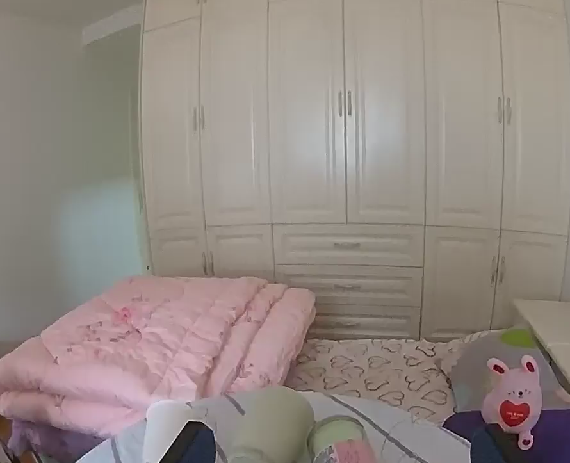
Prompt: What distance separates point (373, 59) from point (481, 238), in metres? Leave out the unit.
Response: 1.06

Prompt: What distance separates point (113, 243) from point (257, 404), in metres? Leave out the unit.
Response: 3.17

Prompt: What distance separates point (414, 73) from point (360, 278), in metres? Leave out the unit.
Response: 1.10

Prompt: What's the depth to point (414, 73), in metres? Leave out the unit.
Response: 1.80

